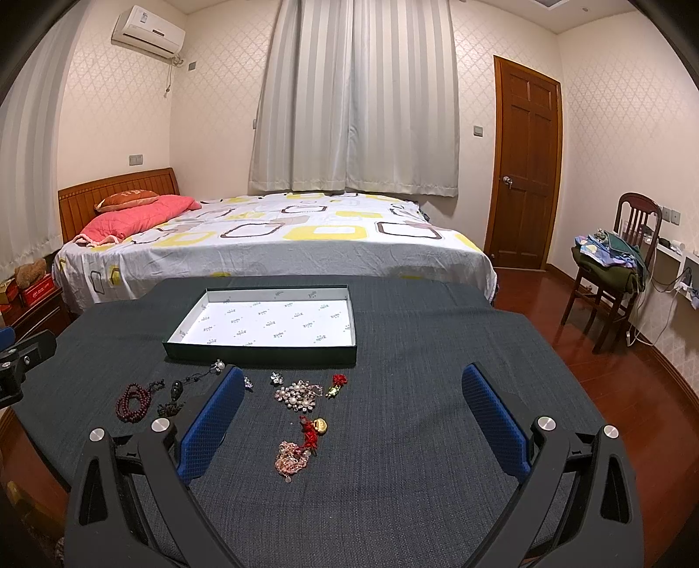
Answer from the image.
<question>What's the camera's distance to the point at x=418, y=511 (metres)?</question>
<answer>0.193 m</answer>
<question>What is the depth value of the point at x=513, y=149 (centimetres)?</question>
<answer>180.6 cm</answer>
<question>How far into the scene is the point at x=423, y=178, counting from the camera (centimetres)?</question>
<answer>192.1 cm</answer>
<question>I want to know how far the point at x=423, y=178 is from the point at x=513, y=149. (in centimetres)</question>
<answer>94.8 cm</answer>
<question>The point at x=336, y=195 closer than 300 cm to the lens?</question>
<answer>yes</answer>
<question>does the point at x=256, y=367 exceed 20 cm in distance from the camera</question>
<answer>yes</answer>
